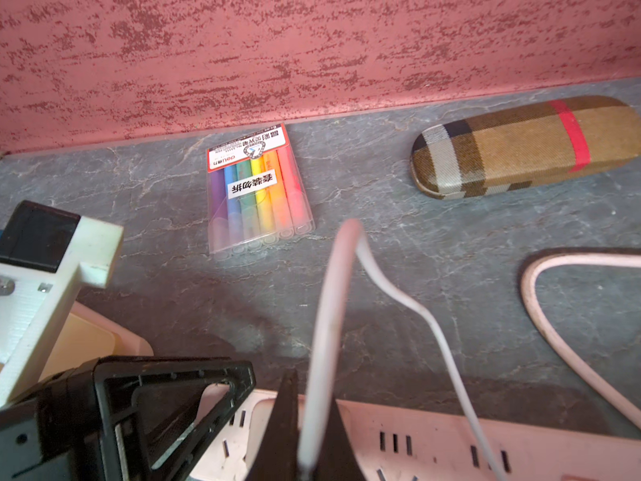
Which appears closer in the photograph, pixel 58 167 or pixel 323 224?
pixel 323 224

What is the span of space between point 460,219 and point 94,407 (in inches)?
10.06

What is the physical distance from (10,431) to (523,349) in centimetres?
24.9

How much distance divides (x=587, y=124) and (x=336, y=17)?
0.223m

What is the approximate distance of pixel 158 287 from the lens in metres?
0.238

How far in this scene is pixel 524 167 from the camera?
213 mm

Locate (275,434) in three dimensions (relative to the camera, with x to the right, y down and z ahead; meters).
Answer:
(-0.012, 0.045, 0.067)

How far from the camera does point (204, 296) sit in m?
0.227

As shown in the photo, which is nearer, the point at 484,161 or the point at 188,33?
the point at 484,161

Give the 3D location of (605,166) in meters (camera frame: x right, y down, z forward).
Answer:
(0.211, -0.051, 0.219)

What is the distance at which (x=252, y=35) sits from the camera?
10.83 inches

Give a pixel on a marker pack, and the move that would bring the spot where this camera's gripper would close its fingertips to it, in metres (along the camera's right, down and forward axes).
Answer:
(259,187), offset (-0.053, -0.097, 0.164)

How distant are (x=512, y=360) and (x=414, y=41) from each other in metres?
0.276

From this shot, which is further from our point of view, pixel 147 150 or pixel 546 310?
pixel 147 150

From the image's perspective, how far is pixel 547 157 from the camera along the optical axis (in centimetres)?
21.2

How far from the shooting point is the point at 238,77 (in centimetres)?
31.2

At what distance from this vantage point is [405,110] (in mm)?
307

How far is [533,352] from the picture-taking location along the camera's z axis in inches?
7.12
